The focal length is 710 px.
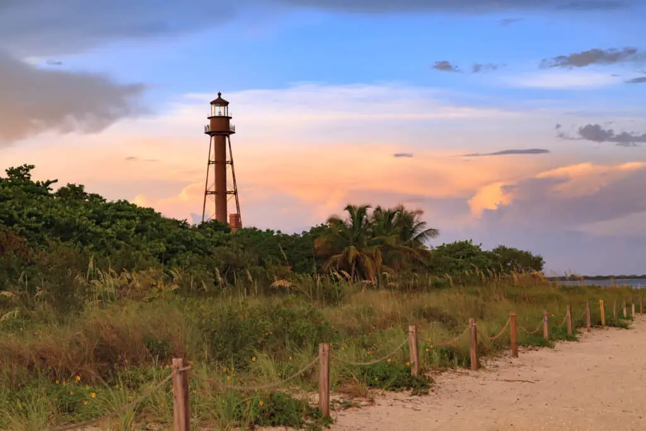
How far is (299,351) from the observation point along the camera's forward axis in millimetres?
12484

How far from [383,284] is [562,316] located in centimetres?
609

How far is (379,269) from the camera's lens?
35.7 m

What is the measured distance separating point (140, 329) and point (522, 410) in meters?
6.07

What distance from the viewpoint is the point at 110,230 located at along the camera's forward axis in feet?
105

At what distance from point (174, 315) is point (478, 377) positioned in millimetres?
5560

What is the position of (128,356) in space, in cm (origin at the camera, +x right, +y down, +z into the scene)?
(-302, 219, 1107)

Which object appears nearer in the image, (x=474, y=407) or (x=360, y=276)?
(x=474, y=407)

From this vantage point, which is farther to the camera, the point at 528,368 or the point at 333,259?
the point at 333,259

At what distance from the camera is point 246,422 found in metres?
8.30

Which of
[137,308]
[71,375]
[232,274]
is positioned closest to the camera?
[71,375]

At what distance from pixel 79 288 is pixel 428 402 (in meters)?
8.18

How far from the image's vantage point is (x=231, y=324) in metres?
12.3

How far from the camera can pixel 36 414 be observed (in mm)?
8172

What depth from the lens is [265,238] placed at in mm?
40094

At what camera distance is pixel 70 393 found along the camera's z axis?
9.11 meters

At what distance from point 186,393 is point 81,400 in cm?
277

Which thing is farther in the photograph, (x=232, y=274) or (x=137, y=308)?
(x=232, y=274)

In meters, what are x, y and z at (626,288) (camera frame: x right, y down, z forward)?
(16.62, 4.00, 38.97)

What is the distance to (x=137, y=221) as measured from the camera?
3444 cm

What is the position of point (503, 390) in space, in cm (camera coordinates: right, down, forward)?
(295, 286, 1166)

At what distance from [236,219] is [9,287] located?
41058 mm

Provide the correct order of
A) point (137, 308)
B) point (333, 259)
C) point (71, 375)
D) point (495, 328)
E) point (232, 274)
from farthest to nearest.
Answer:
point (333, 259) > point (232, 274) > point (495, 328) > point (137, 308) > point (71, 375)
